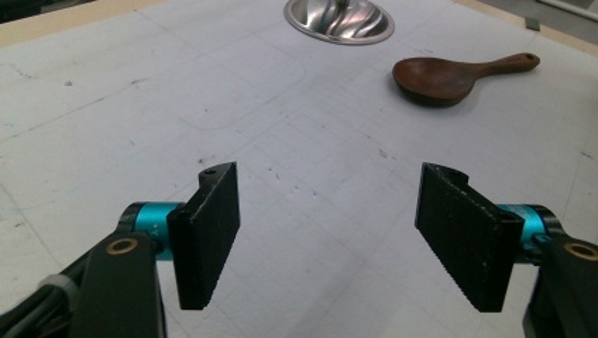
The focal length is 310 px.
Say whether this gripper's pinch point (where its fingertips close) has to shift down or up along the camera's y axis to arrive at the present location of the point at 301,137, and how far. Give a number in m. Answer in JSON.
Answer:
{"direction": "up", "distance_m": 0.033}

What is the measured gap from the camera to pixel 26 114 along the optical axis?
0.806ft

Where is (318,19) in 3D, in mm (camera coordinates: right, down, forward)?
(26, -194, 396)

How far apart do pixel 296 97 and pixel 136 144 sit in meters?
0.148

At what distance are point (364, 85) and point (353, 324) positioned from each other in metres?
0.236

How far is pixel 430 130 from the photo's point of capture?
0.287m

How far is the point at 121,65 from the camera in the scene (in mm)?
302

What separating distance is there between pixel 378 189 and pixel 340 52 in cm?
19.8

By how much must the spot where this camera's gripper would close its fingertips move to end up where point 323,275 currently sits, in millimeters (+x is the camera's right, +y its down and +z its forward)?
(5, 59, 75)

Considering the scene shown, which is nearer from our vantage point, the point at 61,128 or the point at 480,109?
the point at 61,128

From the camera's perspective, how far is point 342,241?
20.3 centimetres

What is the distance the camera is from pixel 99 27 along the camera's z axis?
1.118ft

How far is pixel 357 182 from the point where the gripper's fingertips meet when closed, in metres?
0.130

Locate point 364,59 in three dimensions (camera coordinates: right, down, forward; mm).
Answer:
(78, -126, 355)

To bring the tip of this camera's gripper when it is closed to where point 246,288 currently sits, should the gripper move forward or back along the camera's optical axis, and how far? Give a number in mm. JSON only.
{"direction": "forward", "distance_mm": 65}

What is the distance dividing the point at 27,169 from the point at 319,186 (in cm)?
20.8

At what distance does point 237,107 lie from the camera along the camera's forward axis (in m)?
0.279

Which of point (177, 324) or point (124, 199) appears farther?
point (124, 199)

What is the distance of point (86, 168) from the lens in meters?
0.219

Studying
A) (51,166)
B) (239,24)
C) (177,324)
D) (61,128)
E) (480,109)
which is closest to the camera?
(177,324)

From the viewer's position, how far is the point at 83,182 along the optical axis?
0.693ft

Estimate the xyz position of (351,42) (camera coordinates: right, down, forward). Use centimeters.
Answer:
(6.6, -15.3, 37.3)

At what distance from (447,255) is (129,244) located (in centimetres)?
8.2

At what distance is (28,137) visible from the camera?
231 mm

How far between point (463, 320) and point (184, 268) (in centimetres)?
17.6

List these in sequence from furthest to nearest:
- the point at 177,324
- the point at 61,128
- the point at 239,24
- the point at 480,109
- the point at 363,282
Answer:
1. the point at 239,24
2. the point at 480,109
3. the point at 61,128
4. the point at 363,282
5. the point at 177,324

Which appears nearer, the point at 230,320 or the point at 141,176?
the point at 230,320
